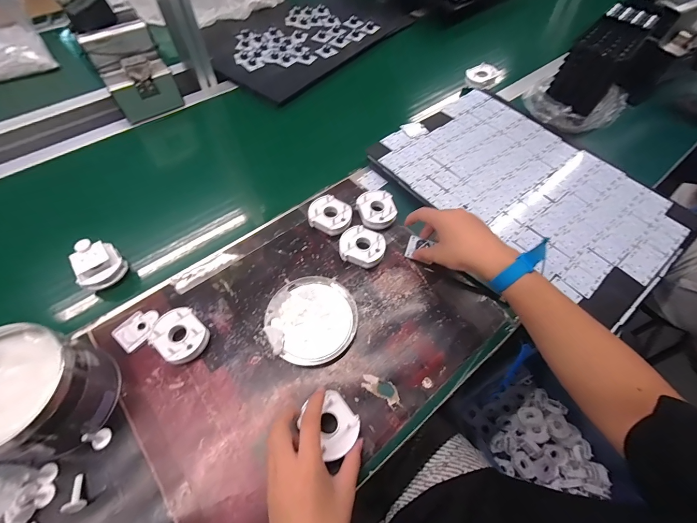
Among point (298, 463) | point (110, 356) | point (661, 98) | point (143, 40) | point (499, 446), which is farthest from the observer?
point (499, 446)

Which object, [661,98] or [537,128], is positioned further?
[661,98]

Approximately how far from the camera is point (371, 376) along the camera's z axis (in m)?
0.43

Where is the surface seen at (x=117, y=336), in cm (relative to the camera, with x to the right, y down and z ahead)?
(-31.6, 10.2, 43.9)

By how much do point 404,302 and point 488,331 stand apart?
12.6 centimetres

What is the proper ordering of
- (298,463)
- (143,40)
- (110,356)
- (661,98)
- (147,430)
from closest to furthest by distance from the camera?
(298,463)
(147,430)
(110,356)
(143,40)
(661,98)

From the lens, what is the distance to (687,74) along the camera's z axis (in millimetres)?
802

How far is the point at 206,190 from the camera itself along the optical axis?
998 millimetres

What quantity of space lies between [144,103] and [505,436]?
4.372 feet

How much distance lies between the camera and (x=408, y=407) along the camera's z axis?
0.41m

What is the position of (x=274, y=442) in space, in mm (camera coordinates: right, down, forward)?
(-76, 186, 330)

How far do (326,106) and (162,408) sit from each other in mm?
776

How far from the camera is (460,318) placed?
0.47 m

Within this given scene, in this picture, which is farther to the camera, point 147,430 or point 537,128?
point 537,128

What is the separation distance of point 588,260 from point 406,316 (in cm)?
30.0

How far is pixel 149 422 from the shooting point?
1.292 ft

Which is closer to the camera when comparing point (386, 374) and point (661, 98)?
point (386, 374)

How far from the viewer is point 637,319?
126.2cm

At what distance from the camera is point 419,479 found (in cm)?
52.8

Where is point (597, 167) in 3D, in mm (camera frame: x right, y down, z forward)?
(470, -177, 606)

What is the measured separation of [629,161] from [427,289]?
0.83 metres

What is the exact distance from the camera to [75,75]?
821mm

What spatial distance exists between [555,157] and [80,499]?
873 mm
